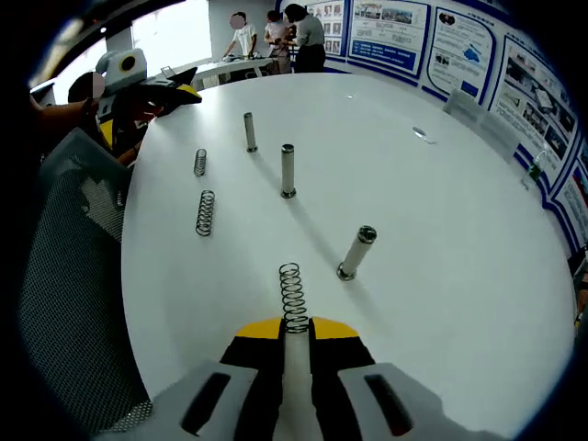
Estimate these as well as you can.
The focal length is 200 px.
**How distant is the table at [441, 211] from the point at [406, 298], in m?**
0.138 meters

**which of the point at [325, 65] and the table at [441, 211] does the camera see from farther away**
the point at [325, 65]

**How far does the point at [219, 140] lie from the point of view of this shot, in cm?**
28.4 centimeters

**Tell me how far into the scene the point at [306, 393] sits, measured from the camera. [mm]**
98 millimeters

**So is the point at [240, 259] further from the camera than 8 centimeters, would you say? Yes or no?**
yes

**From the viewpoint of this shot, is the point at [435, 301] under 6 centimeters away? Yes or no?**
no

